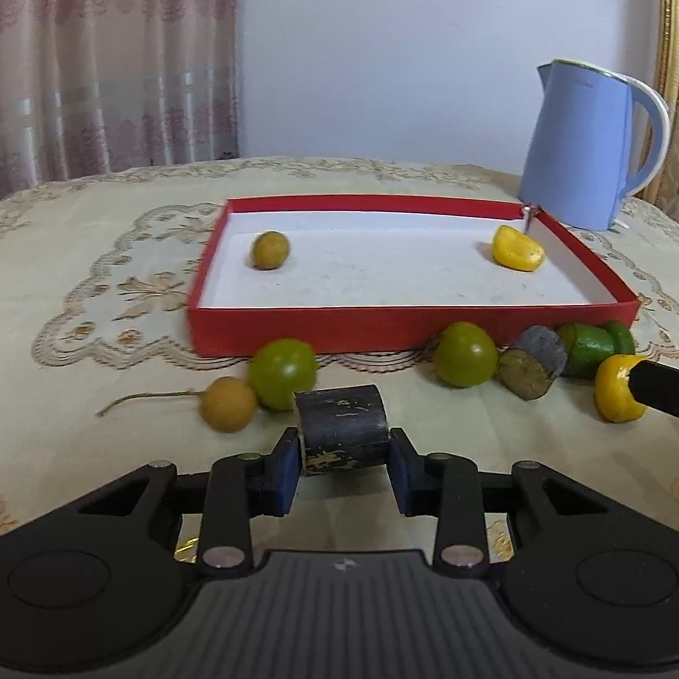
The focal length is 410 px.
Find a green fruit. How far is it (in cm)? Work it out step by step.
Location: (282, 369)
Endpoints: (257, 396), (309, 346)
Size in the image = √((309 − 257)² + (396 − 346)²) = 72 px
True size ≈ 3.5 cm
Depth = focal length × true size ÷ size in the image = 410 × 3.5 ÷ 72 = 19.9 cm
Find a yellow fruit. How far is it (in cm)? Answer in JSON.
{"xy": [511, 249], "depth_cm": 33.1}
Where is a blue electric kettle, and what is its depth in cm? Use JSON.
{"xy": [575, 173], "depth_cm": 44.6}
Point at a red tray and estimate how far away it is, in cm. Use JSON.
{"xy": [379, 271], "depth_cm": 31.5}
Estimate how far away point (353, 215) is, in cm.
37.4
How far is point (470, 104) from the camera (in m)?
1.045
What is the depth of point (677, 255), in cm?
45.1
